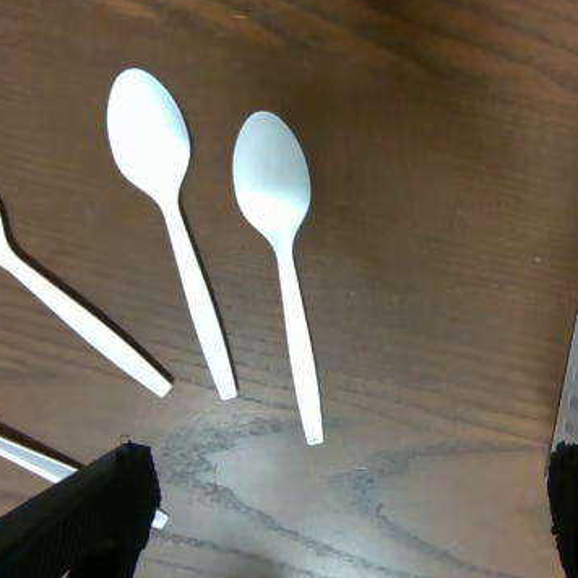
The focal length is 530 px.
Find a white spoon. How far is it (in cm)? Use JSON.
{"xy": [150, 140], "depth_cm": 26.0}
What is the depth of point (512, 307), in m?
0.279
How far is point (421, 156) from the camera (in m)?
0.272
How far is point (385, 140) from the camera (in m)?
0.270
